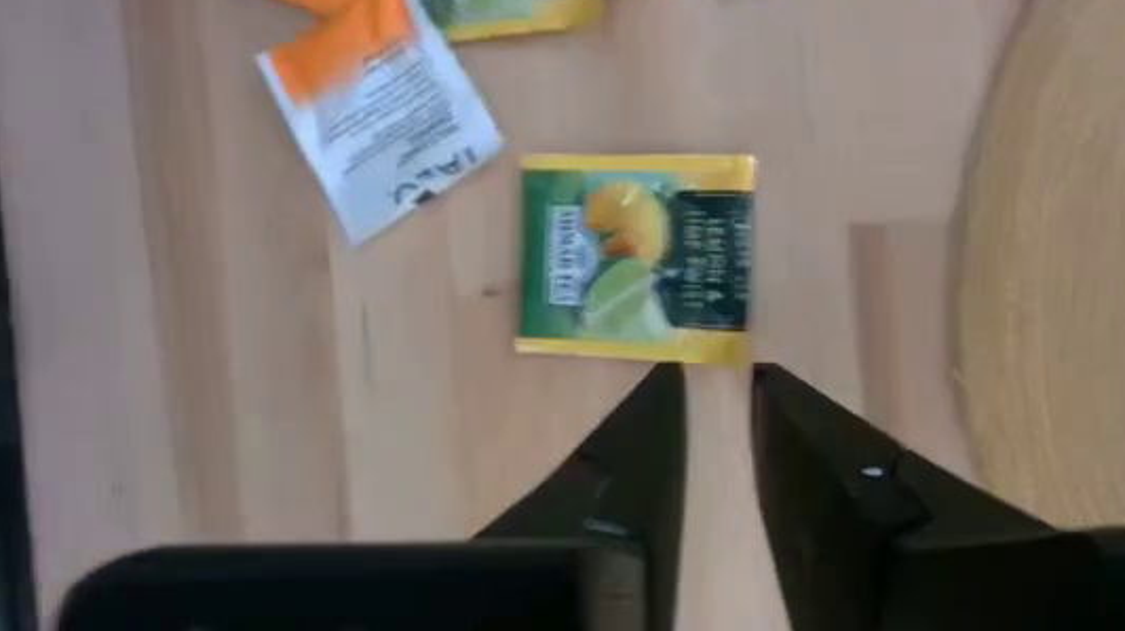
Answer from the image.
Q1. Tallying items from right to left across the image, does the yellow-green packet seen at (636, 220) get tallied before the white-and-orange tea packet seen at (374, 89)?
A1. Yes

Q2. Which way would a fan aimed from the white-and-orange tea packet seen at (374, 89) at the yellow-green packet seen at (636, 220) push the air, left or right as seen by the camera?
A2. Right

